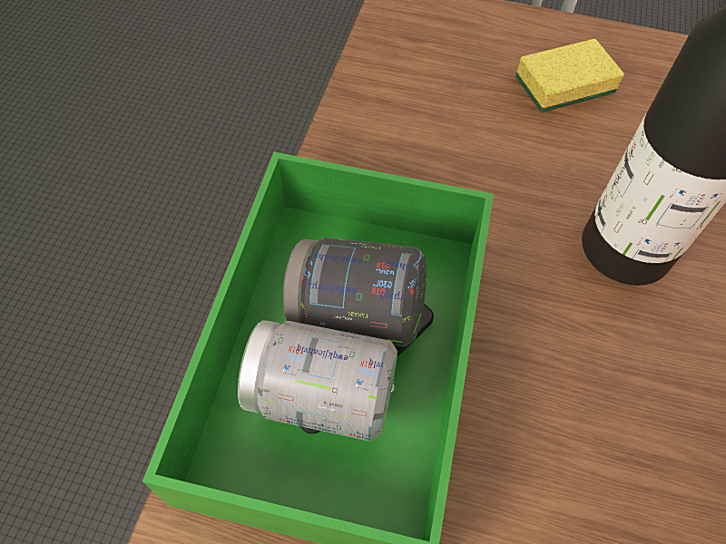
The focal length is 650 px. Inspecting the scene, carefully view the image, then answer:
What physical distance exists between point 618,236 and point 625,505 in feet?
0.734

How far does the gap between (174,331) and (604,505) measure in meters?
1.123

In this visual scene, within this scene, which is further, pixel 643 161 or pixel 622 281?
pixel 622 281

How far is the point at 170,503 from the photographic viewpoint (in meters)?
0.488

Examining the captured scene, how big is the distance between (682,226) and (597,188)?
152 mm

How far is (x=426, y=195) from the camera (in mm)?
581

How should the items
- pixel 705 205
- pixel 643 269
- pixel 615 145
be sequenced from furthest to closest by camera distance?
pixel 615 145, pixel 643 269, pixel 705 205

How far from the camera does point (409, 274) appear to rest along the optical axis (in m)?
0.492

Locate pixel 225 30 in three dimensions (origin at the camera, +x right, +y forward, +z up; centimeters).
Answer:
(-41.8, 197.9, 73.6)

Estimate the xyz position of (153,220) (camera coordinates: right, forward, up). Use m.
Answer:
(-0.516, 1.605, 0.127)

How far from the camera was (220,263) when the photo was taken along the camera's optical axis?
5.068 feet

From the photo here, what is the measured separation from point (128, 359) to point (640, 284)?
3.693 ft

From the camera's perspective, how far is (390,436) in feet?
1.730

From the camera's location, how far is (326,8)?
2.044 metres

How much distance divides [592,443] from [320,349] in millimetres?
243

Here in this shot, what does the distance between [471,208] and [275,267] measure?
188 mm

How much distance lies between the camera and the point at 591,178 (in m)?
0.678

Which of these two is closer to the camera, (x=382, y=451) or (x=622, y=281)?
(x=382, y=451)

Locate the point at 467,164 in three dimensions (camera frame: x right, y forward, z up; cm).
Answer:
(11.0, 68.4, 11.3)

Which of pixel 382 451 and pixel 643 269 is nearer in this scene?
pixel 382 451

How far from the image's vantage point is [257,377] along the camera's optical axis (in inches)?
18.16

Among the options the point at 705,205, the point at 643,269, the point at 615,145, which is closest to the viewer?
the point at 705,205

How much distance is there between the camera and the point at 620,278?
1.993 ft
